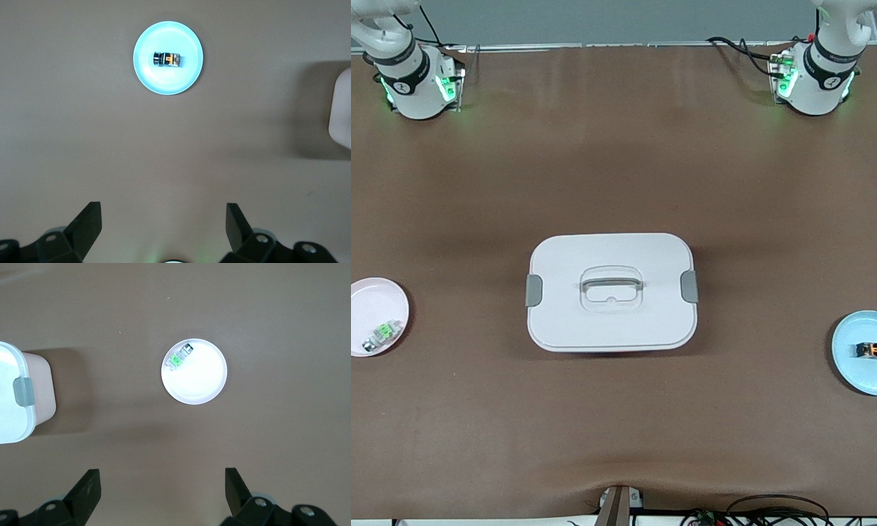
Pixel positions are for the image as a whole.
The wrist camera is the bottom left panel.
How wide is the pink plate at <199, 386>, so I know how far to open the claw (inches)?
roughly 7.3 in
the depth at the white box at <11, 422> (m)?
roughly 0.488 m
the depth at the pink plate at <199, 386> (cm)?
roughly 61.6 cm
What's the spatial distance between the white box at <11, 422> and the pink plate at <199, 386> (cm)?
roughly 47.8 cm
